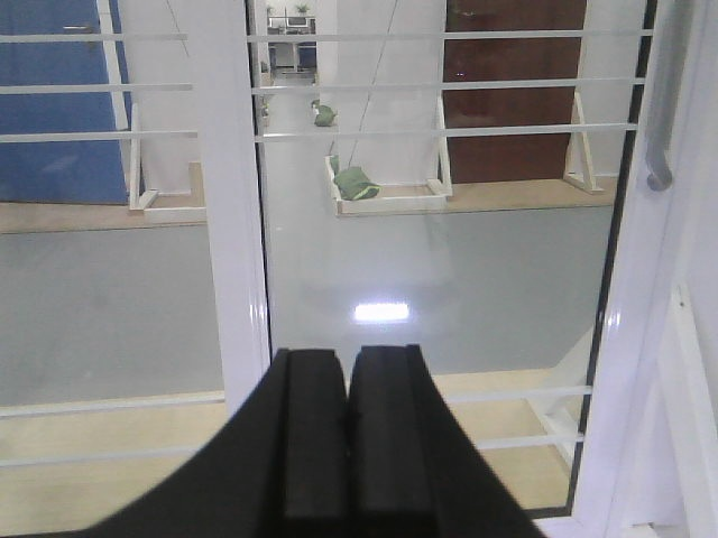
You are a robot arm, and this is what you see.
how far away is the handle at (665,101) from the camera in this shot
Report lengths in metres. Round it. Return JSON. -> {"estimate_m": 0.82}
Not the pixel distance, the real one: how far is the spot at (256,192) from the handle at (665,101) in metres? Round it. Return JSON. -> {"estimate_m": 0.61}
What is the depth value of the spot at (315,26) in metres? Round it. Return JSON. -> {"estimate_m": 0.76}
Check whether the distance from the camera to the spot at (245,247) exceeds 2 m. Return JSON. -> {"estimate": false}
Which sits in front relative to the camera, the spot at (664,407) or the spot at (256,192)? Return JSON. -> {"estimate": "spot at (256,192)"}
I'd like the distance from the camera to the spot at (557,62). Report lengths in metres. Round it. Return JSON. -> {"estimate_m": 0.83}
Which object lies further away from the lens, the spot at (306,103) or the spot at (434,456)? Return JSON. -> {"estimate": "spot at (306,103)"}
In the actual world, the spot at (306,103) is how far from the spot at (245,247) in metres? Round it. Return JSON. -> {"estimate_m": 0.23}
